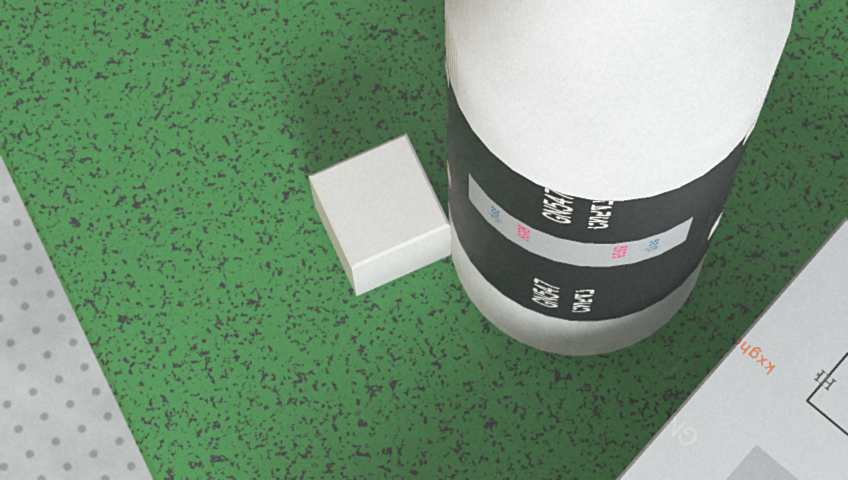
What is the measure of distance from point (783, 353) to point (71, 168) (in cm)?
22.5

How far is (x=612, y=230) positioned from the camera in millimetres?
534

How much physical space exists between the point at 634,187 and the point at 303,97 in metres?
0.198

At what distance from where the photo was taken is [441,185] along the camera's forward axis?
0.671m

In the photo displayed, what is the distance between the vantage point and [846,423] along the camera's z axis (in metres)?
0.577

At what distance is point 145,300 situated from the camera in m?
0.662

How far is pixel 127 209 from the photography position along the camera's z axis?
0.670 meters

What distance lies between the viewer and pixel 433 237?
0.639 m

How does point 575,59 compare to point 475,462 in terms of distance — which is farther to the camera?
point 475,462

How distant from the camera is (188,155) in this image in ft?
2.213

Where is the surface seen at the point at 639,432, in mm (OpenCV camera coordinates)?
(62, 56, 648)

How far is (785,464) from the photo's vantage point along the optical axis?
1.884 ft

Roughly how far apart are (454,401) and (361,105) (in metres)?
0.095

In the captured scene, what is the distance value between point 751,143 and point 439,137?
0.093 m

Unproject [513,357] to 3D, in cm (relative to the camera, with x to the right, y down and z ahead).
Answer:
(2.6, 3.4, 65.5)

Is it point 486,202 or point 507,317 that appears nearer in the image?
point 486,202

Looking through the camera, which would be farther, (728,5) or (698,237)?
(698,237)
